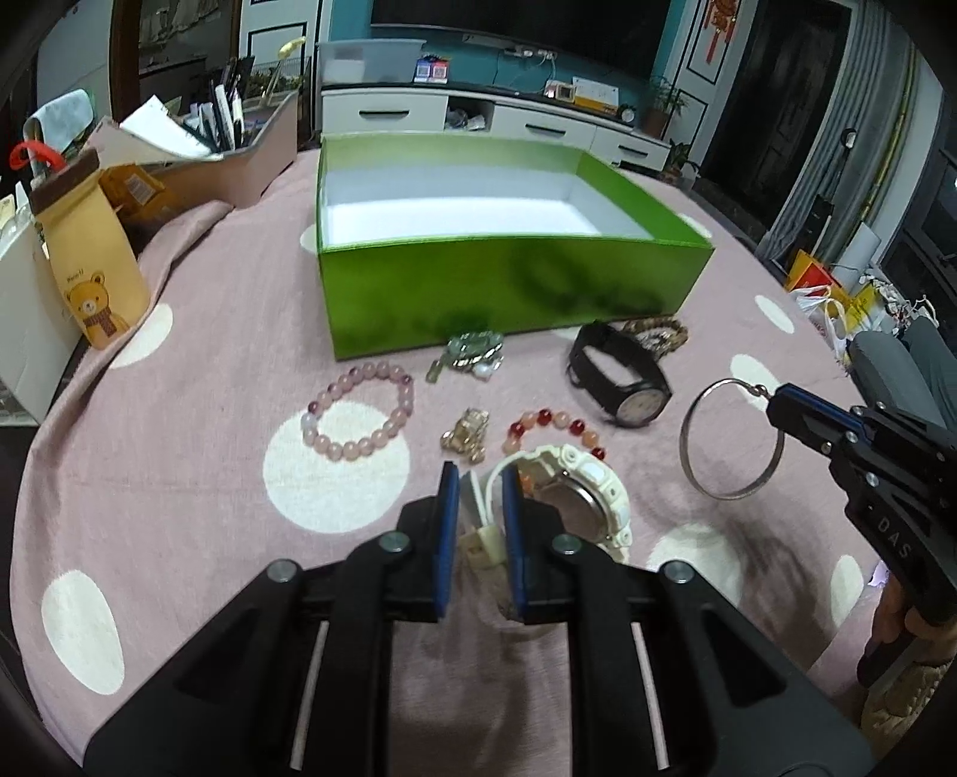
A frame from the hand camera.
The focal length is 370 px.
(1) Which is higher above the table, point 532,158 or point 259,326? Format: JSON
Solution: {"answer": "point 532,158"}
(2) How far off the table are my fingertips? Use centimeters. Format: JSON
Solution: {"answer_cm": 3.6}
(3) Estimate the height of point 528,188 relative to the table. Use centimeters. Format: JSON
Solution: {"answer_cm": 1.8}
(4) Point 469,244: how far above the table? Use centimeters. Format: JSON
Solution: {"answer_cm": 7.0}
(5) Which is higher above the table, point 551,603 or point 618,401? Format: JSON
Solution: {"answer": "point 551,603"}
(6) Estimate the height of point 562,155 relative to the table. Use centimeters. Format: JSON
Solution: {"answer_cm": 6.4}
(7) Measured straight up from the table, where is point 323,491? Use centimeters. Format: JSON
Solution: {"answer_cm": 0.0}
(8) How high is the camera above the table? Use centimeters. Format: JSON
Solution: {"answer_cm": 15.8}
